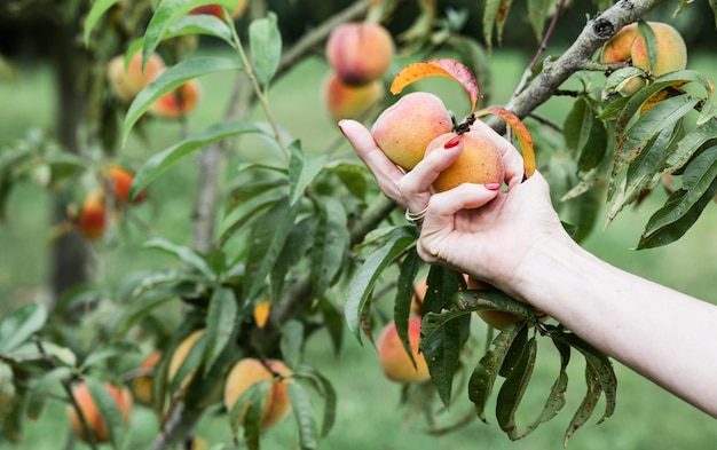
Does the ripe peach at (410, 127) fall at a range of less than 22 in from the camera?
no
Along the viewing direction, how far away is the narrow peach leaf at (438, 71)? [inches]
46.0 in
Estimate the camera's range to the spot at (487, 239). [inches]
44.5 in
